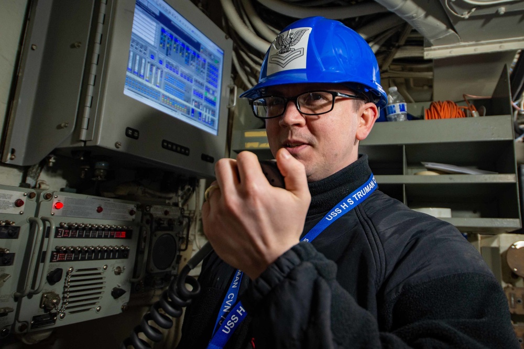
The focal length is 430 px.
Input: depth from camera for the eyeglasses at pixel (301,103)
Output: 68.3 centimetres
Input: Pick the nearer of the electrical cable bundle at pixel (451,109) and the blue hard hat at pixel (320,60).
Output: the blue hard hat
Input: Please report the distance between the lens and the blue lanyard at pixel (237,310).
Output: 58.3 centimetres
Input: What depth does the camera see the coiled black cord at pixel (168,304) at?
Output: 62.8 centimetres
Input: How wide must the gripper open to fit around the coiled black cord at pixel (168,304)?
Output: 3.7 centimetres
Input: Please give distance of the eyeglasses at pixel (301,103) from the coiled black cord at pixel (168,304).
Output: 37.0 centimetres
